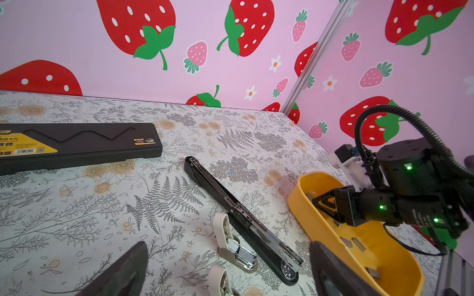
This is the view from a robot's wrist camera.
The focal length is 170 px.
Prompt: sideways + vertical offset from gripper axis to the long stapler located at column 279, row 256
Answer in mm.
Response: It's 88 mm to the right and 189 mm down in the gripper's frame.

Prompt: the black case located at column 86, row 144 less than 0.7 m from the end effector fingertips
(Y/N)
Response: Y

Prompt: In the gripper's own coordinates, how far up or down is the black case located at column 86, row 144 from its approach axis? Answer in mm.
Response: In the tool frame, the vertical correction needed to align with the black case located at column 86, row 144 is 29 mm down.

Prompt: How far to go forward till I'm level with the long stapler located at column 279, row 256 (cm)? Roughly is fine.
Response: Close to 12 cm.

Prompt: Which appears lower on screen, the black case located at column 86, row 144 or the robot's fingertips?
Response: The robot's fingertips are lower in the picture.

